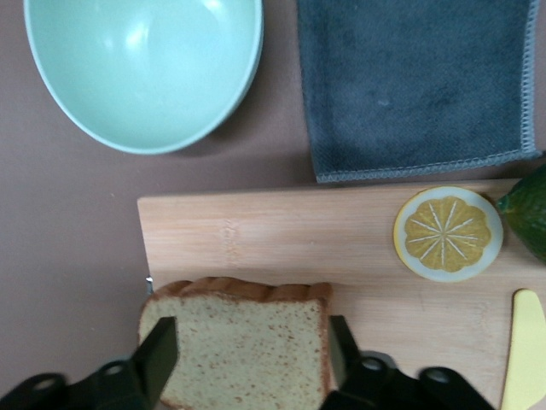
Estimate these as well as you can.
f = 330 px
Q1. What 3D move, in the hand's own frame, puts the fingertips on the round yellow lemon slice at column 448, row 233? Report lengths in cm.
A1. The fingertips will meet the round yellow lemon slice at column 448, row 233 after a gripper-frame move of 11.2cm right, 4.0cm up and 3.1cm forward.

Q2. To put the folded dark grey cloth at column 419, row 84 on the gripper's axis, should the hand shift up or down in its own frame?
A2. For pointing at the folded dark grey cloth at column 419, row 84, the required vertical shift in the end effector's frame is up.

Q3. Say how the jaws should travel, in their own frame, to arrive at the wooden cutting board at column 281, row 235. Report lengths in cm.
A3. The fingertips will meet the wooden cutting board at column 281, row 235 after a gripper-frame move of 1.6cm right, 3.4cm up and 6.0cm forward.

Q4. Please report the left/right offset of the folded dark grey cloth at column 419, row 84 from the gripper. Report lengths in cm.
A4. Roughly 9.3cm right for the folded dark grey cloth at column 419, row 84.

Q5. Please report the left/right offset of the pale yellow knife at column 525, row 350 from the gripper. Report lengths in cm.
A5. Roughly 16.3cm right for the pale yellow knife at column 525, row 350.

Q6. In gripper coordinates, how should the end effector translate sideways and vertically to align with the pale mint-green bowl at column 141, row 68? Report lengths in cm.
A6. The sideways and vertical offset from the gripper's axis to the pale mint-green bowl at column 141, row 68 is 7.5cm left and 14.2cm up.

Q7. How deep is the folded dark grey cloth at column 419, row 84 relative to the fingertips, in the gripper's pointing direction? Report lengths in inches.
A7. Still 1.4in.

